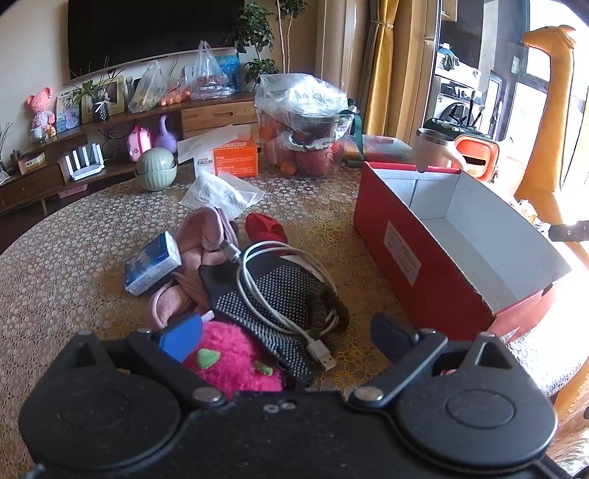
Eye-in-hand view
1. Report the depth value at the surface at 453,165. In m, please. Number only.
0.463
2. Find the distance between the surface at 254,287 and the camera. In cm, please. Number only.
24.9
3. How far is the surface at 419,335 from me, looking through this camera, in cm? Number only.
9.1
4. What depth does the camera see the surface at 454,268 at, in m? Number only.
0.194
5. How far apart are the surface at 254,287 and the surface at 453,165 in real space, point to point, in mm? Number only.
470
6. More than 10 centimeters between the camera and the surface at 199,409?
nope
